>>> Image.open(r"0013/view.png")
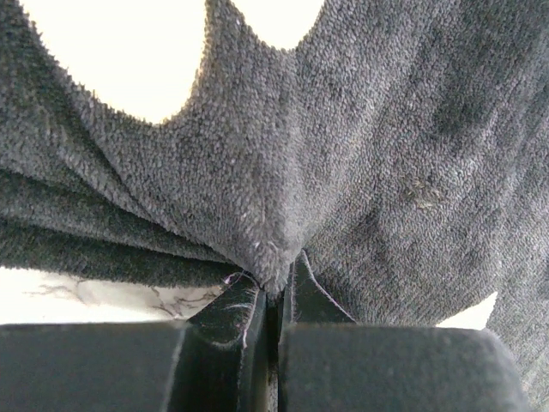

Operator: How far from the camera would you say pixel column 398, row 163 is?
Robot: 13.5 cm
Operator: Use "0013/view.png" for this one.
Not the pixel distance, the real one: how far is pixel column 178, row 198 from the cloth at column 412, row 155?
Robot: 8.5 cm
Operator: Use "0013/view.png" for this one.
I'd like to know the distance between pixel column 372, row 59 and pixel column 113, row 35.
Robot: 7.7 cm
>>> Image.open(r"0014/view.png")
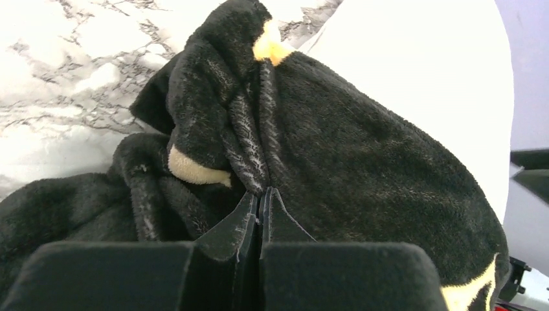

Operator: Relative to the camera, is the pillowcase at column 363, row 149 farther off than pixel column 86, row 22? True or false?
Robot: false
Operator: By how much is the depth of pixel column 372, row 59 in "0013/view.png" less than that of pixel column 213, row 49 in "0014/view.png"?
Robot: 3.2 cm
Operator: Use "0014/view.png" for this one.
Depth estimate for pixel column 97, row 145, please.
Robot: 25.7 cm
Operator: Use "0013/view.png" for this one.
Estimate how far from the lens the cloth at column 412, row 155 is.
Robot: 13.5 cm
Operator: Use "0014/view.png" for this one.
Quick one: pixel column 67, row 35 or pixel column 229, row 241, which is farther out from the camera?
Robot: pixel column 67, row 35
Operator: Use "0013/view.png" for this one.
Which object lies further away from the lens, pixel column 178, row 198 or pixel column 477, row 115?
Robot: pixel column 477, row 115
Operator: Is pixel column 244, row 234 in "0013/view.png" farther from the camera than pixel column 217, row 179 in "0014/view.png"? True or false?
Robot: false
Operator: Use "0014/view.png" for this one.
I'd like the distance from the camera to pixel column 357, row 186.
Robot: 15.9 cm
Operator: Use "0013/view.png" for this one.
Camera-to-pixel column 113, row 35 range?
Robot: 9.7 cm
